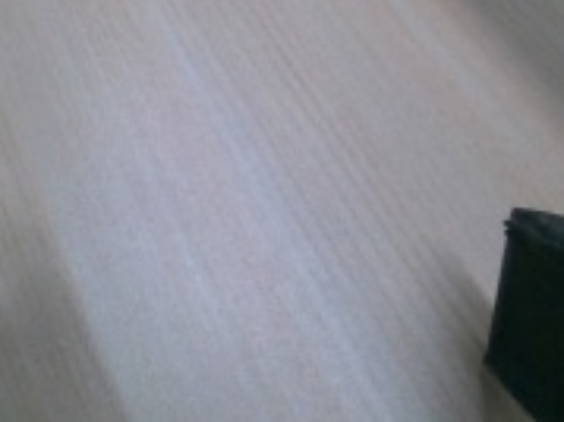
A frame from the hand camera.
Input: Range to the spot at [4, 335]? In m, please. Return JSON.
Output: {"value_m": 0.125}
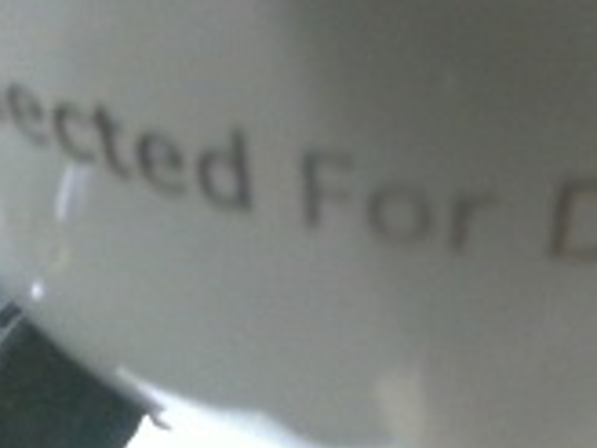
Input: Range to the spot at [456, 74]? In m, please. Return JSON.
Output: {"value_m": 0.038}
